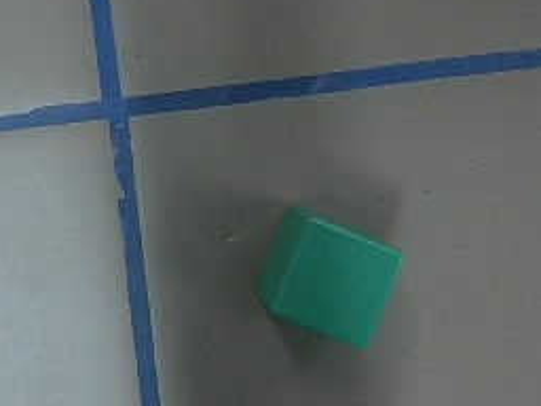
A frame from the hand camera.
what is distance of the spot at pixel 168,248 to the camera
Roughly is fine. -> approximately 20 inches
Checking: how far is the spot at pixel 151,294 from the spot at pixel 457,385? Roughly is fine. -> approximately 6 inches
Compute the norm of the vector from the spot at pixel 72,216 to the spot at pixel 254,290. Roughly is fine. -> approximately 4 inches
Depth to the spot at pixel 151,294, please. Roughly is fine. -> approximately 20 inches
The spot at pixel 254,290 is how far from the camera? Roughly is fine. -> approximately 20 inches
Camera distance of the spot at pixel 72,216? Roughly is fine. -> approximately 19 inches
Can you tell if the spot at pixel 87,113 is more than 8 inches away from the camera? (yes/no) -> yes
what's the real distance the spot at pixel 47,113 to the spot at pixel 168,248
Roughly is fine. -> approximately 4 inches
